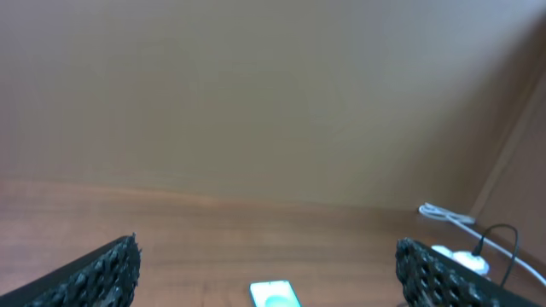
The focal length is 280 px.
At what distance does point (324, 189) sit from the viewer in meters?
0.77

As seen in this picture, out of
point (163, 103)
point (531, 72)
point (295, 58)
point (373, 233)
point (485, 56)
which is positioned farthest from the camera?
point (531, 72)

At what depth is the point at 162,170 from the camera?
0.62 meters

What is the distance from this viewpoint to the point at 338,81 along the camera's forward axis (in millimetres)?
666

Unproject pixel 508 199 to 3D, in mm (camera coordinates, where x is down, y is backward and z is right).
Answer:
(148, -887, 761)

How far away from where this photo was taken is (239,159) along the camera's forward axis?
2.181ft

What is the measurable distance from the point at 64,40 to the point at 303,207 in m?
0.62

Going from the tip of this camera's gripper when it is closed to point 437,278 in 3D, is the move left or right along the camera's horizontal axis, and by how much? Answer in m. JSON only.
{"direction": "right", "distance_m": 0.047}

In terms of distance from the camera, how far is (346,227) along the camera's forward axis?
27.22 inches

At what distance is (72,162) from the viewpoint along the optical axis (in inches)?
22.00

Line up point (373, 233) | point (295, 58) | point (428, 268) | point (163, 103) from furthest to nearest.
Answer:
point (373, 233) > point (295, 58) > point (163, 103) > point (428, 268)

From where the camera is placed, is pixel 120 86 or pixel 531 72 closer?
pixel 120 86

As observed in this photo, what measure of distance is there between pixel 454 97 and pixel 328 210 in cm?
48.7

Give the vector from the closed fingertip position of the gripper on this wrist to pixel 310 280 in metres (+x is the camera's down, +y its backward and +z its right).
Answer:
(0.185, -0.381, 0.064)

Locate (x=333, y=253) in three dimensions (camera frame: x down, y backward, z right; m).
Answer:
(0.206, -0.572, 0.125)

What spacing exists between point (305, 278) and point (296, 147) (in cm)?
32.0

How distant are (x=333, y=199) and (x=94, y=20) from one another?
2.249 ft

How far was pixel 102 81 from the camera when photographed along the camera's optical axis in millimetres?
523

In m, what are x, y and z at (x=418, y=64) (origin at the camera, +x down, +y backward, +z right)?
(-0.234, -0.715, 0.377)

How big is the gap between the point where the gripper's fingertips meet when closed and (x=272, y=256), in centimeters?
44.7

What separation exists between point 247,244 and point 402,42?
1.964 feet

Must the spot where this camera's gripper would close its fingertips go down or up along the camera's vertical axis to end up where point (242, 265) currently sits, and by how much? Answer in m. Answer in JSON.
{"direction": "down", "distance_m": 0.156}

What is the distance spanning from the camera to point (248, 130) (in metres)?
0.64

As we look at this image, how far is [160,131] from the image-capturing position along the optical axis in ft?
1.93

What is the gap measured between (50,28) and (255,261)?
1.765 ft

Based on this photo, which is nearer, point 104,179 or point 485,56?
point 104,179

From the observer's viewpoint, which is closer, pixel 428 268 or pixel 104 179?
pixel 428 268
